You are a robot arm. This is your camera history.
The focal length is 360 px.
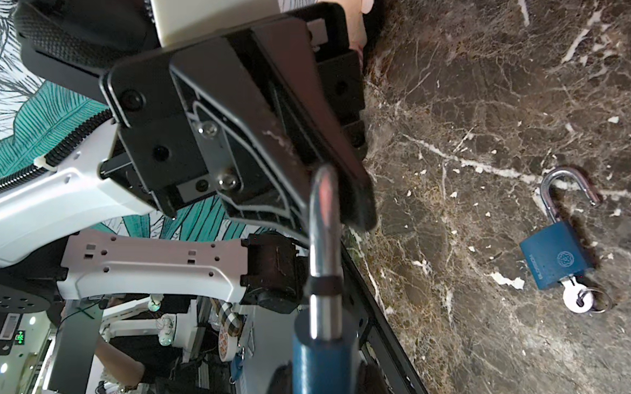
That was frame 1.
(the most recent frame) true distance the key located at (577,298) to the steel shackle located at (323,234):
0.251 m
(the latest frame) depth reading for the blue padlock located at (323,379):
0.069 m
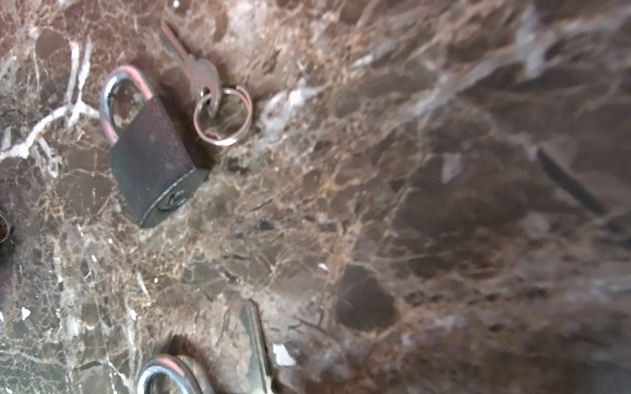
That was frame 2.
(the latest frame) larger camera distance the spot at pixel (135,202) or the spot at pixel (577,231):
the spot at pixel (135,202)
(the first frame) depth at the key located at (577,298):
0.244 m
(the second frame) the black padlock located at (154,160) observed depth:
0.111 m
